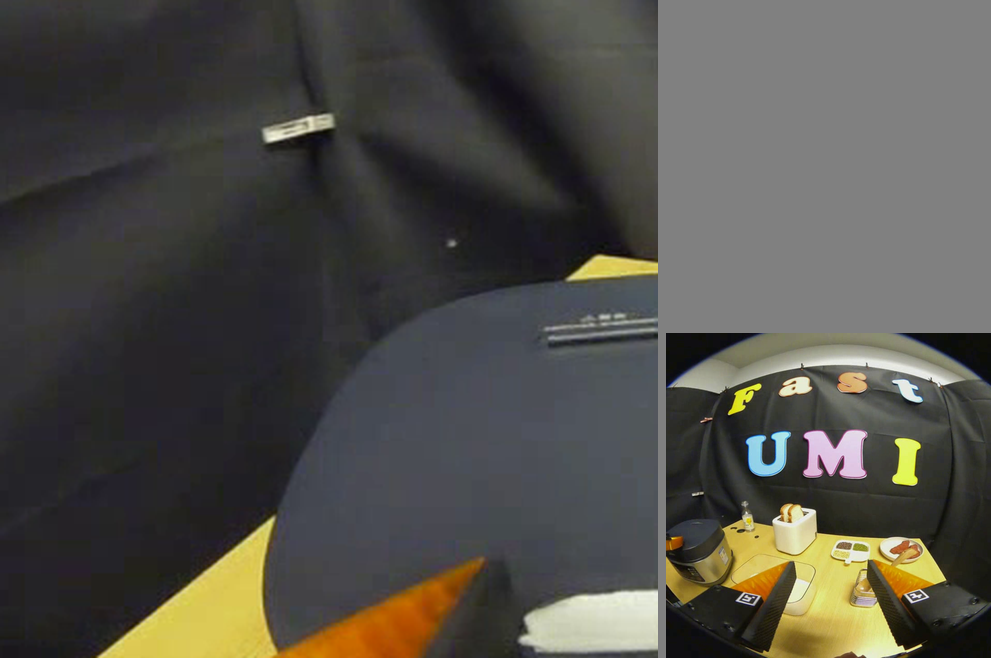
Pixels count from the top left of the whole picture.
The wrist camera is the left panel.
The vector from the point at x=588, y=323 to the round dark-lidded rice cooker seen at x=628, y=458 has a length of 8.5 centimetres.
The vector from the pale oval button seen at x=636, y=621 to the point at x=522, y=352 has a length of 13.4 centimetres.
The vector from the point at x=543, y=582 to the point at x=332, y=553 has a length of 6.3 centimetres.
